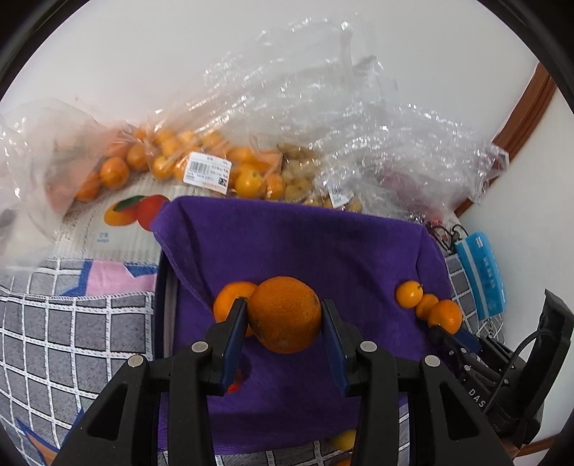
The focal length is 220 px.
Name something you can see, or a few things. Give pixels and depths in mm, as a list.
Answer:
- purple towel (305, 244): 232 mm
- large orange mandarin (285, 313): 98 mm

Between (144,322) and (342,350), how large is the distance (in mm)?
155

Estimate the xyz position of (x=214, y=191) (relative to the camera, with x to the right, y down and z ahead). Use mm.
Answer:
(-74, -63, 225)

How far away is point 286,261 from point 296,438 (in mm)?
162

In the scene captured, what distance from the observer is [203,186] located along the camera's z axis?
224 millimetres

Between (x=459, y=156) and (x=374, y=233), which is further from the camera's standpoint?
(x=374, y=233)

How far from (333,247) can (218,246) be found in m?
0.12

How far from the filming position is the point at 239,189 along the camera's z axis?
226 mm

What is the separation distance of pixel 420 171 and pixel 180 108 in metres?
0.28

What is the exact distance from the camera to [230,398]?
138 millimetres

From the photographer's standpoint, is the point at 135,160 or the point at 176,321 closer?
the point at 176,321

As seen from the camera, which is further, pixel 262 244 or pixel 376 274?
pixel 376 274

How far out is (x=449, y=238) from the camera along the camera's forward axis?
34.6cm

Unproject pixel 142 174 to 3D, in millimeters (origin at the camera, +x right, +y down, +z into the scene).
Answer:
(-180, -96, 229)

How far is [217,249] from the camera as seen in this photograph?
0.20 meters

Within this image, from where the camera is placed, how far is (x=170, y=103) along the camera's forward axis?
0.616ft

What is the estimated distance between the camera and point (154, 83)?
0.613 feet

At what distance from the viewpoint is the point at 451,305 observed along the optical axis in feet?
0.57
